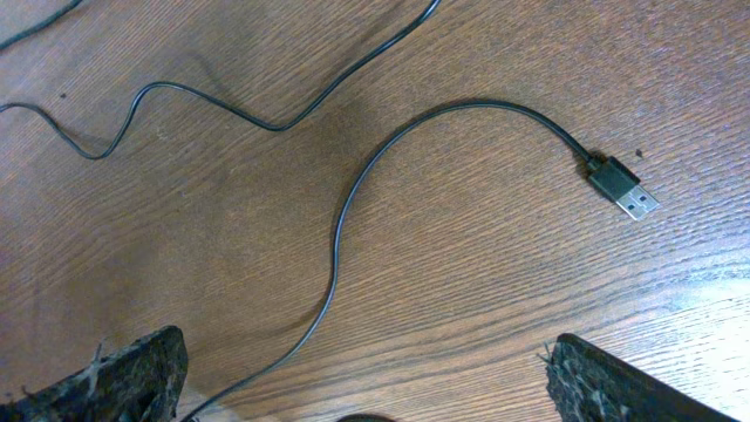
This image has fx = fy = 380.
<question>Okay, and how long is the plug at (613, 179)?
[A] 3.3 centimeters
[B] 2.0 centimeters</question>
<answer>A</answer>
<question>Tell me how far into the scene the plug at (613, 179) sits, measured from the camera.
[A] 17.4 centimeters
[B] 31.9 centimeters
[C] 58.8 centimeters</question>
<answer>A</answer>
